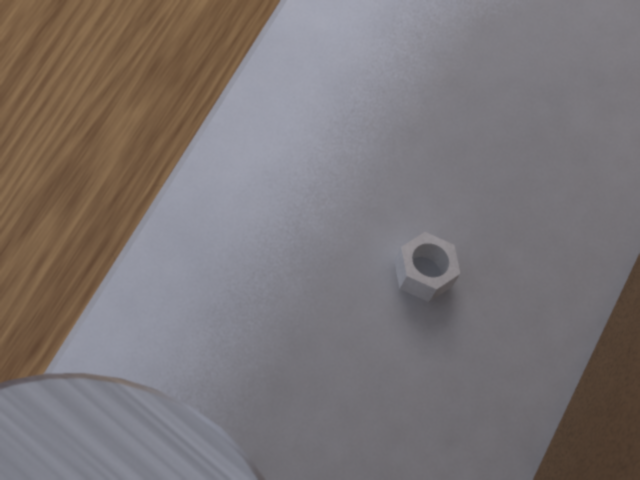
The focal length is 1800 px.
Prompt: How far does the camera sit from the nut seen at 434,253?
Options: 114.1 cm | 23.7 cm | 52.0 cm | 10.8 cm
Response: 52.0 cm

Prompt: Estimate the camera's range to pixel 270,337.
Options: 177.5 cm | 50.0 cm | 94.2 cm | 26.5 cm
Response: 50.0 cm

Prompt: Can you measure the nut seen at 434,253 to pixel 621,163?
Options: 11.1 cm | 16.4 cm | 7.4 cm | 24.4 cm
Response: 7.4 cm

